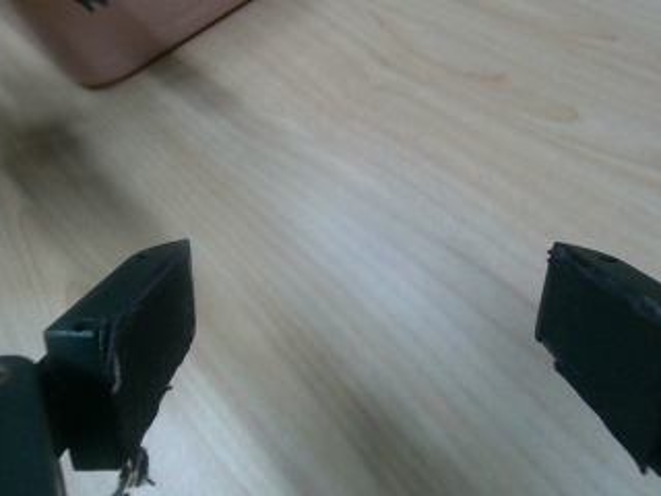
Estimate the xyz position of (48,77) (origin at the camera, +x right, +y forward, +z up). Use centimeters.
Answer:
(-17.5, 27.3, 10.6)

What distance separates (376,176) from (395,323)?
7.2cm

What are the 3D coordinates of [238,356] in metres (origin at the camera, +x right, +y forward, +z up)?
(-0.035, 0.168, -0.041)

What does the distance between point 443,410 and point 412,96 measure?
156 millimetres

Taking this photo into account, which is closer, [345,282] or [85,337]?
[85,337]

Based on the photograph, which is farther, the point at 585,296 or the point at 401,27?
the point at 401,27

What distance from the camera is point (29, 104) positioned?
261 mm

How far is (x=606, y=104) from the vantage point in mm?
215

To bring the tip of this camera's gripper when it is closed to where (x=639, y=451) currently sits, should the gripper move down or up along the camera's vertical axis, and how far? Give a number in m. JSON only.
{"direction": "down", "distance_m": 0.026}

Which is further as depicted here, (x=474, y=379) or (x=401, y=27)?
(x=401, y=27)

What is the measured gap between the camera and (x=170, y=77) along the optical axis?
0.857 ft

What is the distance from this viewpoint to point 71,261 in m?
0.199

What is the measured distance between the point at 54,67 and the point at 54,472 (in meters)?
0.308

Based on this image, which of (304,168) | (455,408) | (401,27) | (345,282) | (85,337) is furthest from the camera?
(401,27)

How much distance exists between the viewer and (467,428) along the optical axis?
14.7 cm

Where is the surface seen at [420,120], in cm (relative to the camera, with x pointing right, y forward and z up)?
(4.4, 22.2, 6.3)

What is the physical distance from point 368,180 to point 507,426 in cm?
11.4

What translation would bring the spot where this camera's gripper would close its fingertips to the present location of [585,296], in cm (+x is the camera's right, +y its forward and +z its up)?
(4.0, -3.0, -0.2)

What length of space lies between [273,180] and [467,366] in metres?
0.118

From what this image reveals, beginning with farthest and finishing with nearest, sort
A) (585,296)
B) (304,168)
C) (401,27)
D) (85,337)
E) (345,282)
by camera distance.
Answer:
(401,27)
(304,168)
(345,282)
(585,296)
(85,337)

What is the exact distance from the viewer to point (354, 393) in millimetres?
157

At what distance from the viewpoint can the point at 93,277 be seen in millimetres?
193

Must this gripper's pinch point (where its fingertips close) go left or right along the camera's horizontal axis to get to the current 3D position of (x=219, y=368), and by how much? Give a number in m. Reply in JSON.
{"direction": "left", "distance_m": 0.048}

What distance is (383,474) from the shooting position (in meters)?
0.143

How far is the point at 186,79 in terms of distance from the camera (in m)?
0.259

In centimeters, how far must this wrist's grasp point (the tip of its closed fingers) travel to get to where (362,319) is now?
6.2

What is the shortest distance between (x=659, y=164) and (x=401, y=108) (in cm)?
11.6
